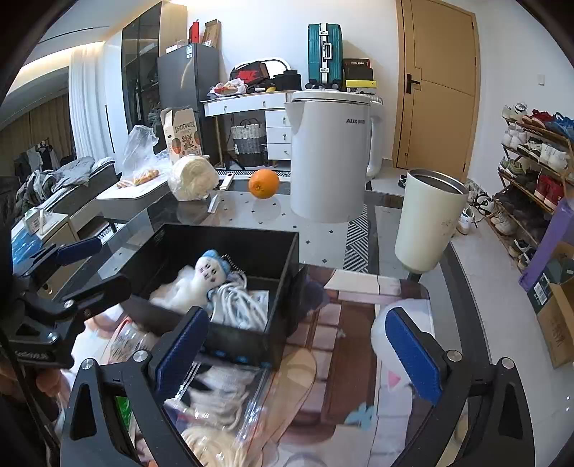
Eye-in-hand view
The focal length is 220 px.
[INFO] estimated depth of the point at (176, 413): 0.129 m
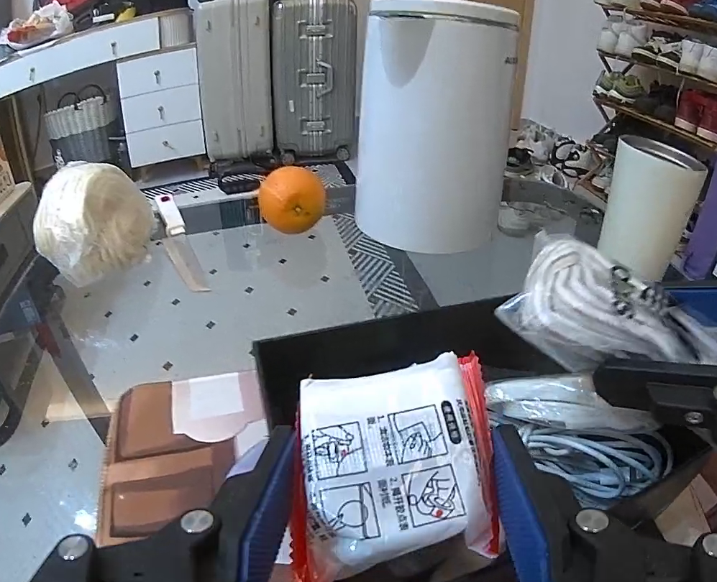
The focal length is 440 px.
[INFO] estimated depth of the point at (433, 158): 0.349 m
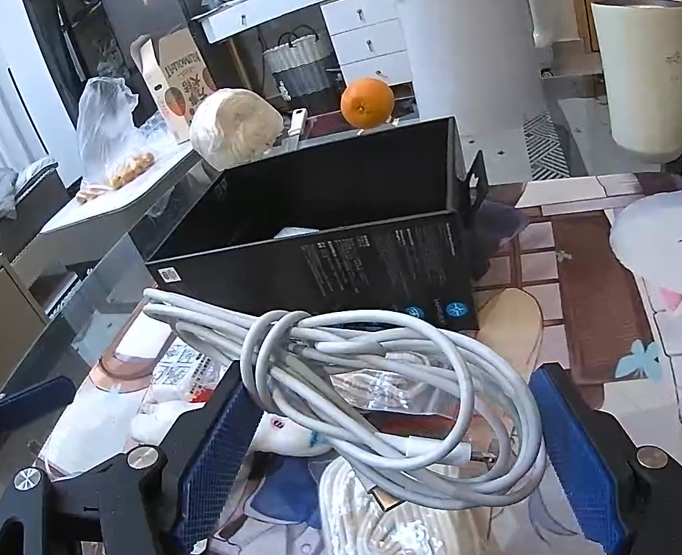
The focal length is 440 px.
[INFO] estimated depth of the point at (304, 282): 0.217 m
